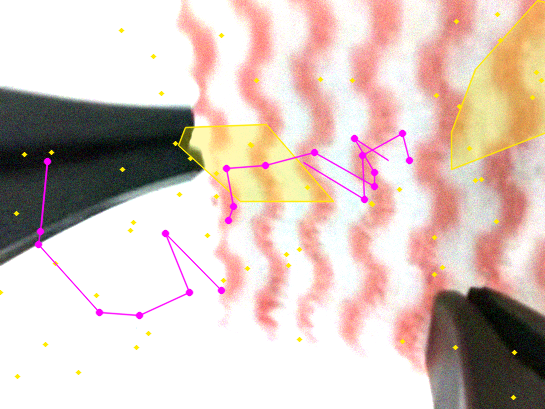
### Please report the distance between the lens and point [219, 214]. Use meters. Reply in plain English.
It's 0.169 m away.

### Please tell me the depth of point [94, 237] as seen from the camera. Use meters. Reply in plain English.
The camera is 0.197 m from point [94, 237].

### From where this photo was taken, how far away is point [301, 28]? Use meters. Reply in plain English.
0.141 m or so.

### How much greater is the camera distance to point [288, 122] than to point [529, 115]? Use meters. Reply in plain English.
0.025 m farther.

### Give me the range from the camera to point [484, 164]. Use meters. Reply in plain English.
Depth: 0.128 m.

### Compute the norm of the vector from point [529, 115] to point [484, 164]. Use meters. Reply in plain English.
My estimate is 0.015 m.

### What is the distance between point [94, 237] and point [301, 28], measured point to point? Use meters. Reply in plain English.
My estimate is 0.109 m.

